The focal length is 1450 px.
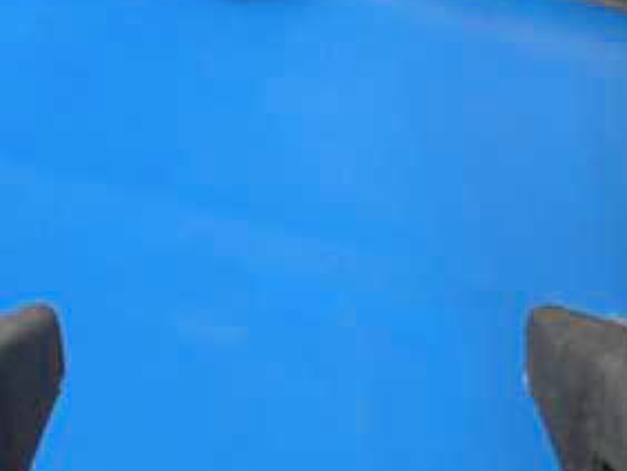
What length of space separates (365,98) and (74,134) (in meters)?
0.146

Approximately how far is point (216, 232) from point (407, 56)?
177 millimetres

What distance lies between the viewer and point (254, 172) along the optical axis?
617mm

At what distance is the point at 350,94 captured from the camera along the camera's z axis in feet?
2.218

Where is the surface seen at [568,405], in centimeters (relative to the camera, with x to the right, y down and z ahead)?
(2.5, 1.7, 14.1)

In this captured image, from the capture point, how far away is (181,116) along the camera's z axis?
62.9cm

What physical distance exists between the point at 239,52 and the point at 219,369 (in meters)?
0.200

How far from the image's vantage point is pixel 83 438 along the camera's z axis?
1.599 feet

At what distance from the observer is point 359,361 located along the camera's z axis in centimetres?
55.3

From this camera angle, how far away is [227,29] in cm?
68.6

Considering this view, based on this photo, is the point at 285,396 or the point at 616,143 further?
the point at 616,143

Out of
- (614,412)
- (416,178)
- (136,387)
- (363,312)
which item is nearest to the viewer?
(614,412)

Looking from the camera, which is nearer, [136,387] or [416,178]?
[136,387]

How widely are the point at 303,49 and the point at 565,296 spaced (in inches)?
6.98

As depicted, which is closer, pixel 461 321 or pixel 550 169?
pixel 461 321

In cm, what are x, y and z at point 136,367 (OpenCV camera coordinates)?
(-6.4, 4.8, 51.8)

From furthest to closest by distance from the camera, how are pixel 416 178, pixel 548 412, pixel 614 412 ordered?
pixel 416 178 > pixel 548 412 > pixel 614 412

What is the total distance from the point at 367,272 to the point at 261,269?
1.83 inches

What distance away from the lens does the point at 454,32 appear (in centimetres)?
73.7

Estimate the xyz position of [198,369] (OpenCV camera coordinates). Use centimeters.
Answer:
(-4.2, 4.9, 52.6)

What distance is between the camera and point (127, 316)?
1.756ft

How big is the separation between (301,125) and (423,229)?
3.00 inches

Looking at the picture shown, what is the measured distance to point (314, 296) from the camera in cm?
57.2
